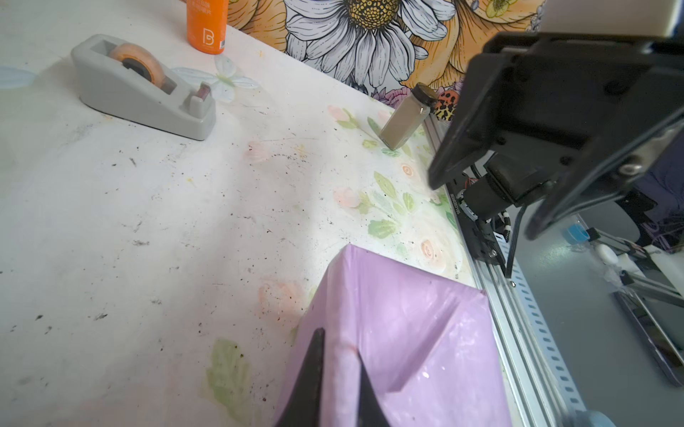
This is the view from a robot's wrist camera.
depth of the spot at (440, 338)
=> Roughly 109 millimetres from the viewpoint.
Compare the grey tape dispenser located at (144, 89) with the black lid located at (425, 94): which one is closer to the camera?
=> The grey tape dispenser is the nearer one.
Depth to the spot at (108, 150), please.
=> Its depth is about 229 millimetres.
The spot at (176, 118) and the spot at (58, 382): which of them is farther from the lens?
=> I think the spot at (176, 118).
